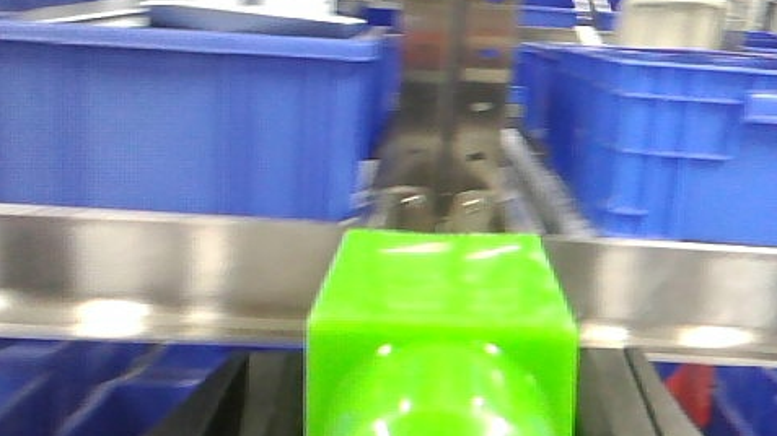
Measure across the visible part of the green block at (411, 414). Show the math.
True span ≈ 3.1 cm
Endpoints: (305, 414), (574, 414)
Span in the image = 574 - 305 = 269 px
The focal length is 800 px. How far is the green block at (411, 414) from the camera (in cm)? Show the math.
Distance = focal length × true span / span in the image = 800 × 3.1 / 269 = 9.2 cm
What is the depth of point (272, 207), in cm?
66.0
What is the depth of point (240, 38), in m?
0.621
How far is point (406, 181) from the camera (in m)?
0.751
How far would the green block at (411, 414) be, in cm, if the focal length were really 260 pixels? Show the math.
Distance = focal length × true span / span in the image = 260 × 3.1 / 269 = 3.0 cm
